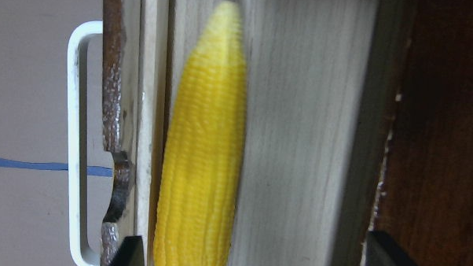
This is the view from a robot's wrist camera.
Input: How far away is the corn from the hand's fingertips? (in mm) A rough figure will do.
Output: approx. 47 mm
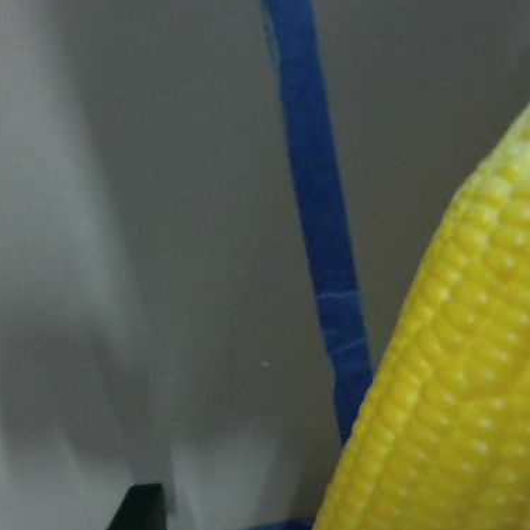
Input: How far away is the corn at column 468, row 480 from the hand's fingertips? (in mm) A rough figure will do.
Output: approx. 51 mm
